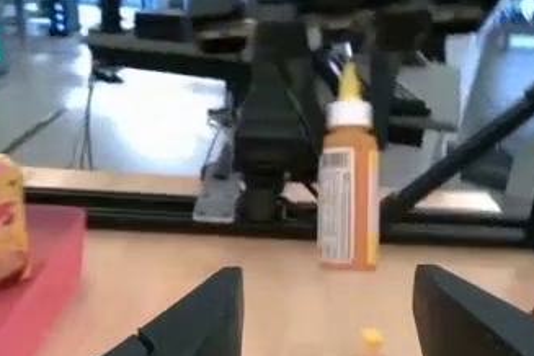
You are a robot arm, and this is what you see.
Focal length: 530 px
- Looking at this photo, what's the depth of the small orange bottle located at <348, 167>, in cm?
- Roughly 29.0 centimetres from the viewpoint.
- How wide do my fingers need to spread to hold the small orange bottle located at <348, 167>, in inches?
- Just about 1.2 inches.
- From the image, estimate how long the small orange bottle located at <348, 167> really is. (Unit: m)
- Roughly 0.117 metres at its longest.
